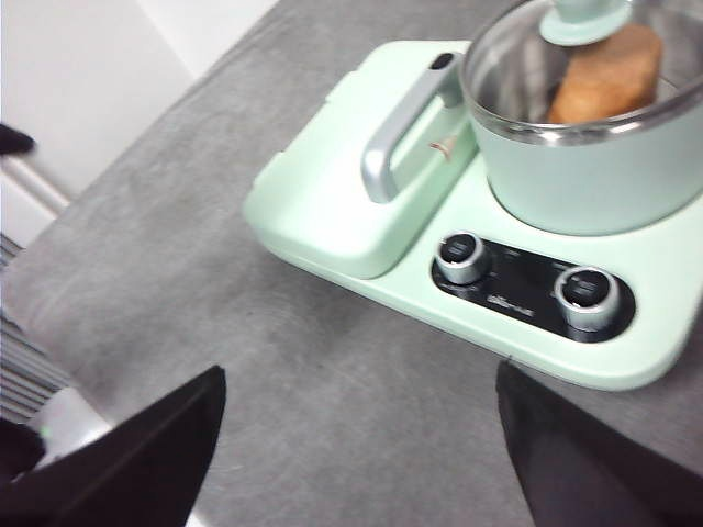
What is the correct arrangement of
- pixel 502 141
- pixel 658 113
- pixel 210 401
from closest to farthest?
1. pixel 210 401
2. pixel 658 113
3. pixel 502 141

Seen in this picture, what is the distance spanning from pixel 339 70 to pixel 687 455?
62.3 centimetres

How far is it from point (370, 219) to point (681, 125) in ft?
0.66

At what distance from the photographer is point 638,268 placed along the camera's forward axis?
30.3 cm

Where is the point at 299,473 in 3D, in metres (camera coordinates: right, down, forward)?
(-0.045, 0.158, 0.369)

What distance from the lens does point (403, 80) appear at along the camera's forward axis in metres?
0.47

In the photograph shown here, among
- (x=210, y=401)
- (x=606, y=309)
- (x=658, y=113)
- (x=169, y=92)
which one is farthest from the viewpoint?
(x=169, y=92)

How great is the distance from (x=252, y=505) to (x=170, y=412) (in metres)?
0.32

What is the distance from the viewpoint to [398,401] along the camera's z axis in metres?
0.37

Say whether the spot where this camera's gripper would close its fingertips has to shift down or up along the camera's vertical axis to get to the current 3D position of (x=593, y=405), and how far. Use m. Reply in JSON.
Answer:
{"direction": "down", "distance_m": 0.062}

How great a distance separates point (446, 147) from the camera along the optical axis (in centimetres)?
39.4

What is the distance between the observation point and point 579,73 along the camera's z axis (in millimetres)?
308

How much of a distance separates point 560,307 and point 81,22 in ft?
4.83

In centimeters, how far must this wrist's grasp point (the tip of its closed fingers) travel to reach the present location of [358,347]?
29.6

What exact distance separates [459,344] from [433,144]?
158 millimetres

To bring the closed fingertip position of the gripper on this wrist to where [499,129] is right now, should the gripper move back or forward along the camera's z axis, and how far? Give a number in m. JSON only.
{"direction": "forward", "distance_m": 0.177}

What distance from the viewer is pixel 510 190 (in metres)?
0.34

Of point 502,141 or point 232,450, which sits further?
point 232,450

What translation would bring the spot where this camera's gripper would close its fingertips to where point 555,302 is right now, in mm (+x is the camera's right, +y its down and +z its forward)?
(120, -4, 186)

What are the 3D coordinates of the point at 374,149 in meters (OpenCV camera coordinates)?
(0.010, -0.082, 0.362)

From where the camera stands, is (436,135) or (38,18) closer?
(436,135)

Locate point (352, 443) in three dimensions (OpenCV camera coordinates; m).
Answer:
(-0.006, 0.134, 0.367)

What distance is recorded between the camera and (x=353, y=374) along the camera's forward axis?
1.318ft

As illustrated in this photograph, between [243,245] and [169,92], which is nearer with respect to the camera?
[243,245]

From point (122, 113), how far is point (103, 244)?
0.94 m

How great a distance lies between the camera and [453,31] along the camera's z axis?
66.3 cm

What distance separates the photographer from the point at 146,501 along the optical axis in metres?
0.09
